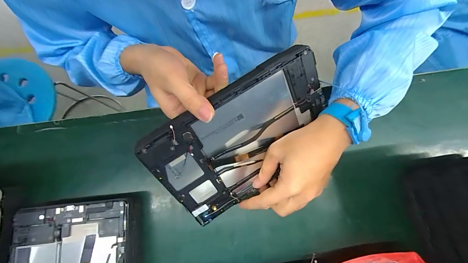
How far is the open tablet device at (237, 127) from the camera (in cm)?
26.9
